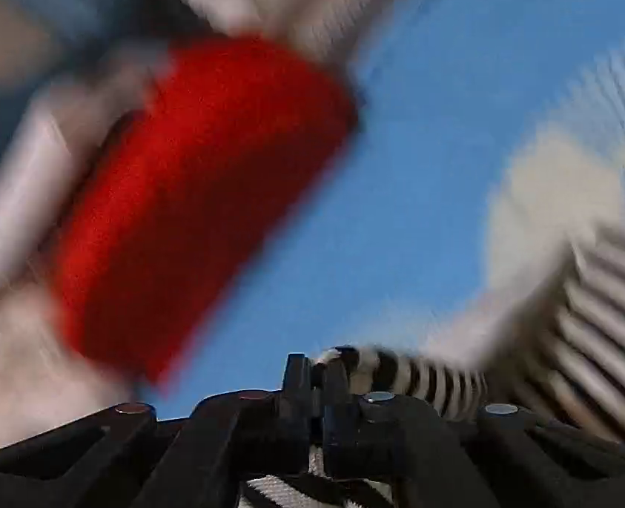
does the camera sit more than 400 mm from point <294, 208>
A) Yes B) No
A)
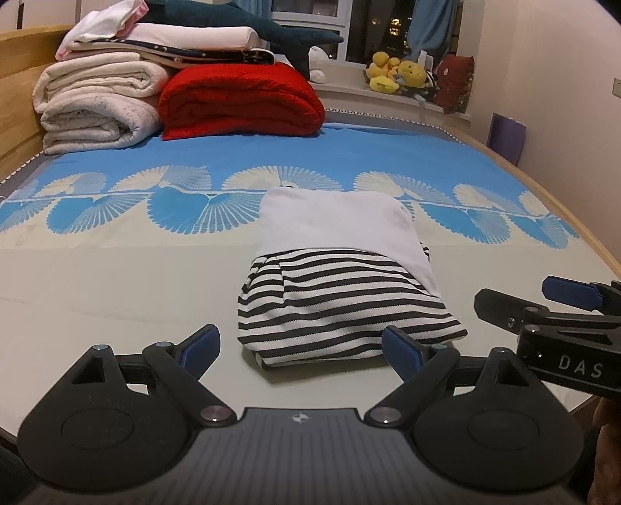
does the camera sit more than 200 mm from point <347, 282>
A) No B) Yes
B)
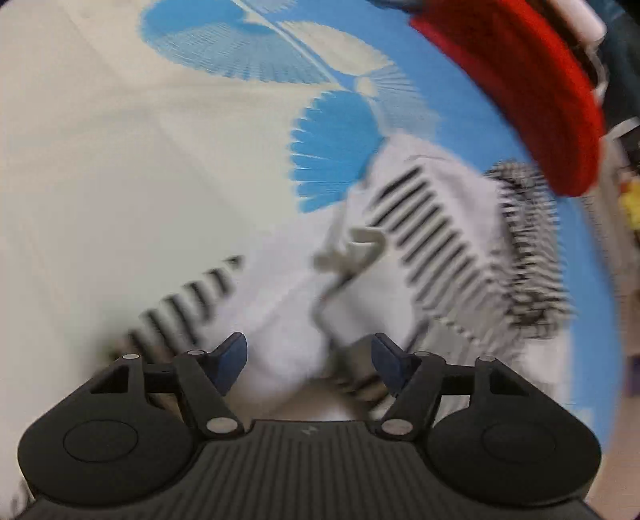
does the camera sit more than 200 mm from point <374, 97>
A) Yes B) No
A)
